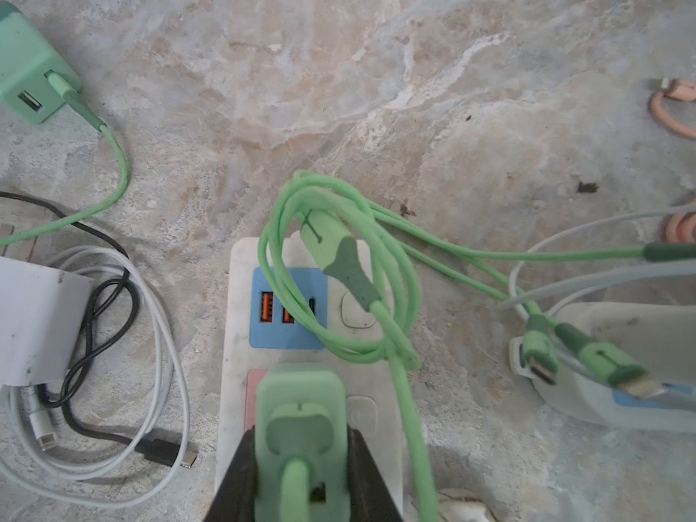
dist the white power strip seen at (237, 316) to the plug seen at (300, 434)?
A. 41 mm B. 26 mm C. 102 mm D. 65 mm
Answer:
D. 65 mm
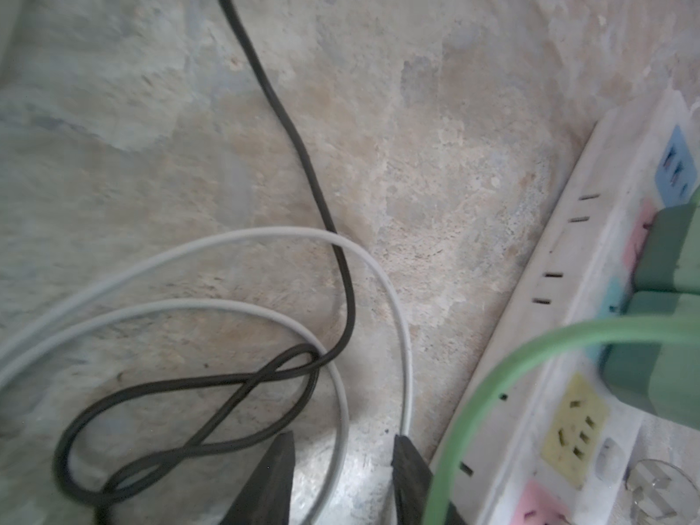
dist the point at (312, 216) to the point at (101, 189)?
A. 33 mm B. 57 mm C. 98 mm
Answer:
B. 57 mm
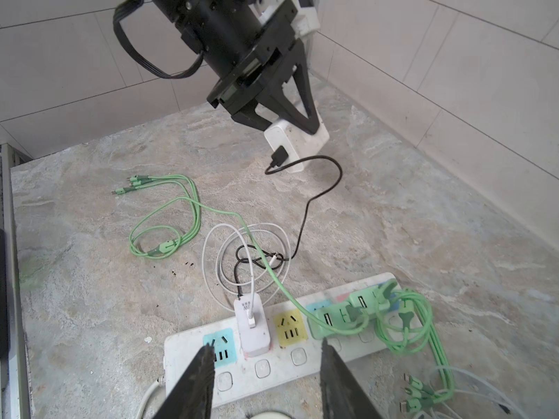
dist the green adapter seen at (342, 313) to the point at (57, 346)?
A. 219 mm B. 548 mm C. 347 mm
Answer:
C. 347 mm
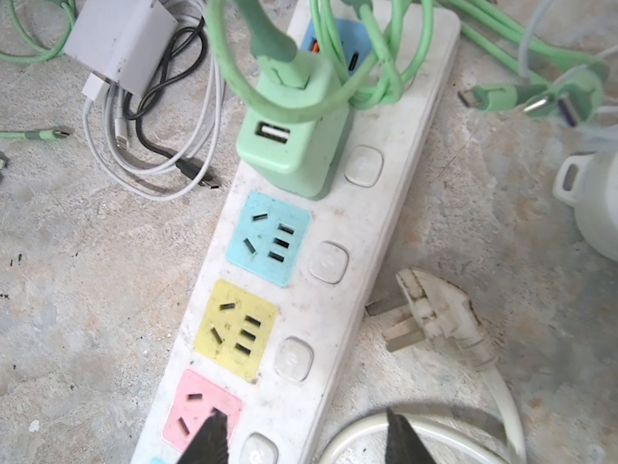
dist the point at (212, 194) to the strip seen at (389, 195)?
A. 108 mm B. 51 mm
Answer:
A. 108 mm
